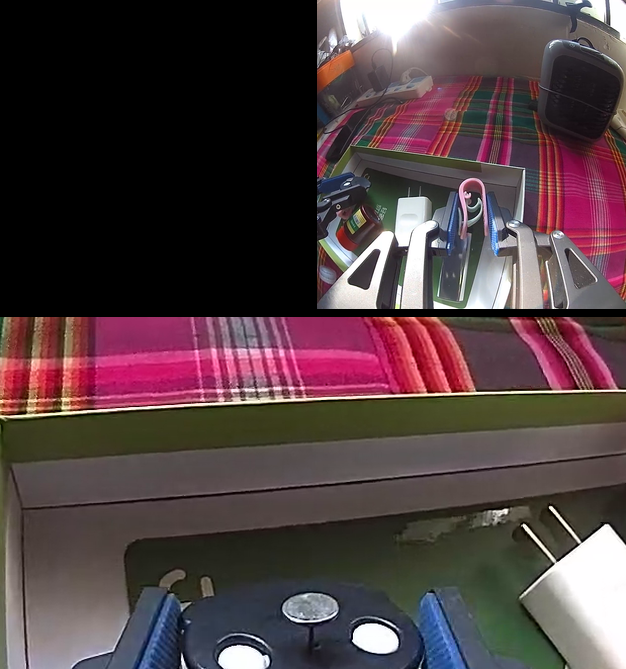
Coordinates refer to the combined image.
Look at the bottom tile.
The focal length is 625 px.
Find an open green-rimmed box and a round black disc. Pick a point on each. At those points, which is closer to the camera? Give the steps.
Open green-rimmed box: pixel (349, 418), depth: about 15.1 cm
Round black disc: pixel (303, 651), depth: about 10.7 cm
Depths: 10.7 < 15.1
Closer: round black disc
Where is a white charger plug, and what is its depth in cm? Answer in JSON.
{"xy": [601, 631], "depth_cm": 13.9}
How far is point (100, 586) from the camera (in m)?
0.14
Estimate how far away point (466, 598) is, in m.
0.16
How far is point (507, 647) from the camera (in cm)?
15.2
